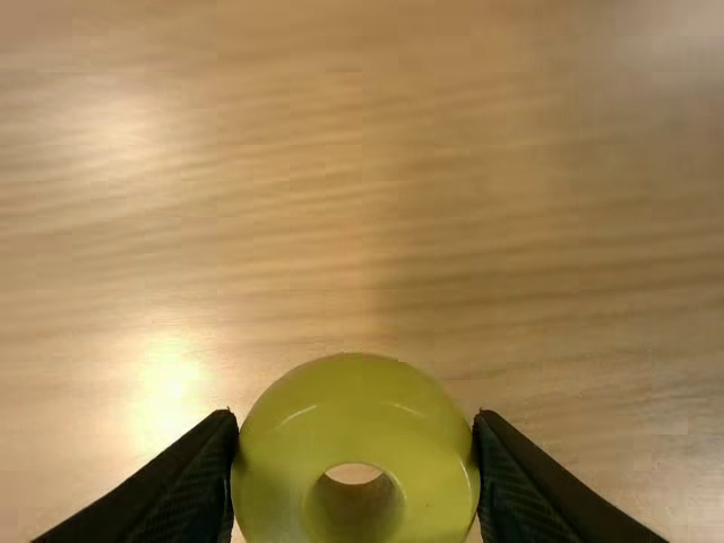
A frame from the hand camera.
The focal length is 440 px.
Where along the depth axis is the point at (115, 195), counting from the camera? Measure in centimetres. 16.0 centimetres, roughly.
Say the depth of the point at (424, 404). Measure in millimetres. Roughly 86 millimetres from the viewpoint.
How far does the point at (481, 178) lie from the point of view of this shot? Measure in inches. Close to 6.2 inches.
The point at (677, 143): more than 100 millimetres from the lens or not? Yes
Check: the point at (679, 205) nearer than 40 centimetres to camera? Yes
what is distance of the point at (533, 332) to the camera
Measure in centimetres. It's roughly 16.0 centimetres from the lens.
